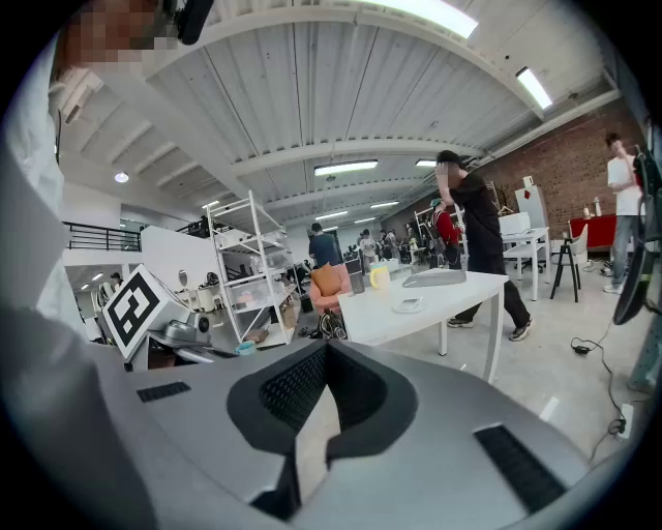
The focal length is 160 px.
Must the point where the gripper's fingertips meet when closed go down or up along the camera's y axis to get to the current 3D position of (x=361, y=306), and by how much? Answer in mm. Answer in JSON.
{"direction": "down", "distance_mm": 156}

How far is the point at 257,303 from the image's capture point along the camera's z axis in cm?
171.7

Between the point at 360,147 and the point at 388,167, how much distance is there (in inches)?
53.34

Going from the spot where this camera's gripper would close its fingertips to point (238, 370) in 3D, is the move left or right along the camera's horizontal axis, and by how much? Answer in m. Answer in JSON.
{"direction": "left", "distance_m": 0.036}

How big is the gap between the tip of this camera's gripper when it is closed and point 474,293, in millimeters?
710

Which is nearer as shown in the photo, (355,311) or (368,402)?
(368,402)

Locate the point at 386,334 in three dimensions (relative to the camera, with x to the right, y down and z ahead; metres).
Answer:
(0.186, 0.241, 0.490)

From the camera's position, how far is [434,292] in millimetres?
650

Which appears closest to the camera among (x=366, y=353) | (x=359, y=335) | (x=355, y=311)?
(x=366, y=353)

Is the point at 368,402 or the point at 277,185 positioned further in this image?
the point at 277,185

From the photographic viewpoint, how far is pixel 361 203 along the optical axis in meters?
4.50

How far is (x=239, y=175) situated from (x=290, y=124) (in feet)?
3.86

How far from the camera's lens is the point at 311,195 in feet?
12.98

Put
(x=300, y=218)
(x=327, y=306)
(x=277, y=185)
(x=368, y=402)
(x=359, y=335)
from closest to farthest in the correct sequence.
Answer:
1. (x=368, y=402)
2. (x=359, y=335)
3. (x=327, y=306)
4. (x=277, y=185)
5. (x=300, y=218)

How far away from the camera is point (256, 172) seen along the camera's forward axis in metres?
2.49

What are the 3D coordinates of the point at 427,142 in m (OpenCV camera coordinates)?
(1.902, -2.413, 2.337)

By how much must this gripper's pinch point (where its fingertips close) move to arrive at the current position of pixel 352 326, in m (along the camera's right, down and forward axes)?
(0.086, 0.185, 0.463)

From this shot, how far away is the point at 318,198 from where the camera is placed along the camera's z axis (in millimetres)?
3986

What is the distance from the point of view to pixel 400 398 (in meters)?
0.05

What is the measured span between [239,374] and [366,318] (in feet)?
2.00

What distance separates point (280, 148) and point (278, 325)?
9.140 feet

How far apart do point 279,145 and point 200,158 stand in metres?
1.18

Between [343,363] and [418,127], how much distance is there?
11.330ft

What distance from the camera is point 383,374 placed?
0.06 m

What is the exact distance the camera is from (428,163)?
8.630 ft

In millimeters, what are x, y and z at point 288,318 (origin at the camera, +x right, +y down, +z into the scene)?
(-609, 759, 2086)
